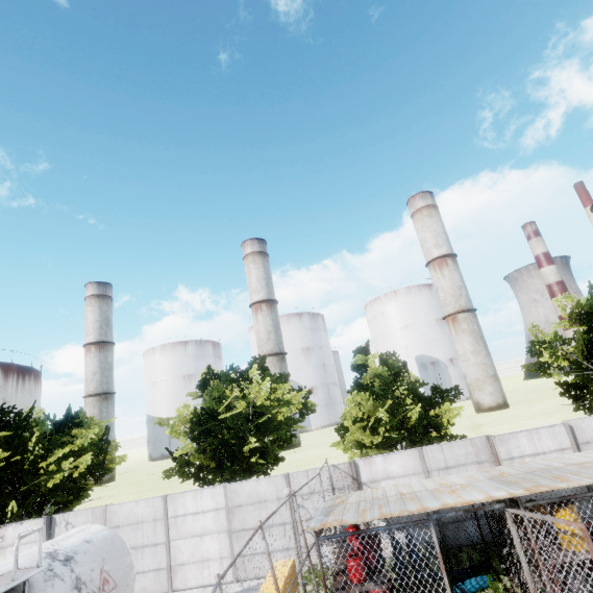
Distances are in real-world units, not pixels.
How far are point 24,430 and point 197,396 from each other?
8583 millimetres

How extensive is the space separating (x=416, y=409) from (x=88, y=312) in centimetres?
7824

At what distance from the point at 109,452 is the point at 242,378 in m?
10.1

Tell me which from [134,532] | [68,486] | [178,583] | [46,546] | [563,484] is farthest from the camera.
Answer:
[68,486]

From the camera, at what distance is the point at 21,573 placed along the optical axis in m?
7.39

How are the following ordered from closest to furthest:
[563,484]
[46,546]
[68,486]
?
[563,484]
[46,546]
[68,486]

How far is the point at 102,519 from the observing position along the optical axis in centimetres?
1571

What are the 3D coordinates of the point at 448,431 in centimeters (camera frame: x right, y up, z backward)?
(714, -632, -1524)

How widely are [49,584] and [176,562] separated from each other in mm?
7990

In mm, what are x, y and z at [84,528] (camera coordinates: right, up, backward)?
(-6455, -7111, -10283)

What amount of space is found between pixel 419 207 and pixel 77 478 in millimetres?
65059

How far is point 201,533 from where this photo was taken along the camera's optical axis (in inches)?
572

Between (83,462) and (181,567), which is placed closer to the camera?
(181,567)

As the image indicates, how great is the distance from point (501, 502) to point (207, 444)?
12910 millimetres

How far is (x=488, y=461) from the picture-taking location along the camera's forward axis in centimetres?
1327

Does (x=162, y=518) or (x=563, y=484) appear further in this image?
(x=162, y=518)

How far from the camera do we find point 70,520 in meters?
16.0

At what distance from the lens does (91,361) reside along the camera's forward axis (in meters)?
70.8

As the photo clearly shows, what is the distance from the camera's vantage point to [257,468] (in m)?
18.9

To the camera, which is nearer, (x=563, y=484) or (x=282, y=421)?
(x=563, y=484)

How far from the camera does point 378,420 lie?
50.3 ft

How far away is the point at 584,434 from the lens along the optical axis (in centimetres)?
1291

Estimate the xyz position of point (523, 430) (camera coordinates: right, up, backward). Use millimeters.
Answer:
(9235, -5441, -13131)
